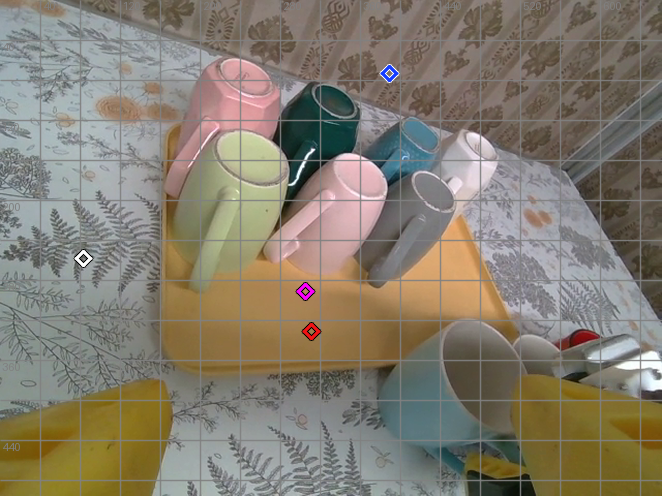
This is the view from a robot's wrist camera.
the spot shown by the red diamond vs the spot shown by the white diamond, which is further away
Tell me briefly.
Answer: I think the spot shown by the red diamond.
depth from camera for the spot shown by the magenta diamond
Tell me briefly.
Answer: 379mm.
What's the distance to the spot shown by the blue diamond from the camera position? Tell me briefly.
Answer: That's 643mm.
